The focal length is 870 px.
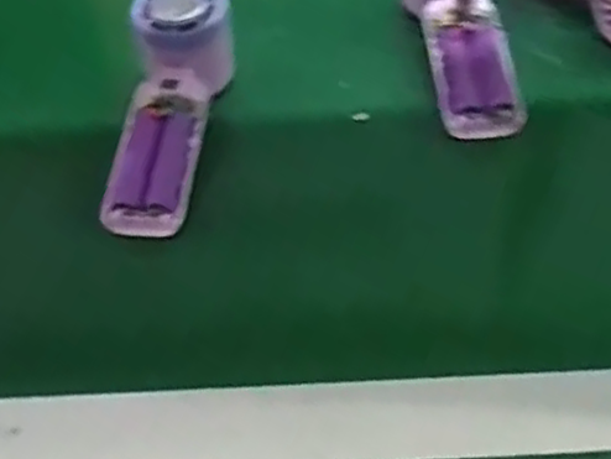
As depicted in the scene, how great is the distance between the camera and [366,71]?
83.2 centimetres

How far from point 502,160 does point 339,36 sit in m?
0.27

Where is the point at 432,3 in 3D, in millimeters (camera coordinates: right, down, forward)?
(79, -141, 559)

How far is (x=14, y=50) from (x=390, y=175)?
314 mm

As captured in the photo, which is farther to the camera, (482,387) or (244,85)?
(244,85)

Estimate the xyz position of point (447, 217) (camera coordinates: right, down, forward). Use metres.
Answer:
(0.098, -0.008, 0.609)

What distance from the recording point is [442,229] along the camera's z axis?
0.61m

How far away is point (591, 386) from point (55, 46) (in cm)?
49.6

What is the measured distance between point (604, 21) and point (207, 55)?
25.1 cm

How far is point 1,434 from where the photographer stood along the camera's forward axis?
37.4cm

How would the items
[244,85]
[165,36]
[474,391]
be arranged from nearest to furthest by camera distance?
[474,391]
[165,36]
[244,85]

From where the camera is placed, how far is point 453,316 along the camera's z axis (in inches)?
24.22

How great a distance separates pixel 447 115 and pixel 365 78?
332 millimetres

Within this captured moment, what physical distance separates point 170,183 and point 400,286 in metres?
0.22

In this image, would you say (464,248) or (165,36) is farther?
(464,248)

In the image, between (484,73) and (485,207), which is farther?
(485,207)

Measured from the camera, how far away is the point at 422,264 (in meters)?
0.62

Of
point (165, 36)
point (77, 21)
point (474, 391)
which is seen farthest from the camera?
point (77, 21)

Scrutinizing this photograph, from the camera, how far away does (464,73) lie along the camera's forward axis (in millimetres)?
528

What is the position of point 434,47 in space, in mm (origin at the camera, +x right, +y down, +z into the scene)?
(78, -110, 541)

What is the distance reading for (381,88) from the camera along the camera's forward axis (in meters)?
0.83

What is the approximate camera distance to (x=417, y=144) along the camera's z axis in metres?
0.60

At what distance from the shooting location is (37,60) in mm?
693
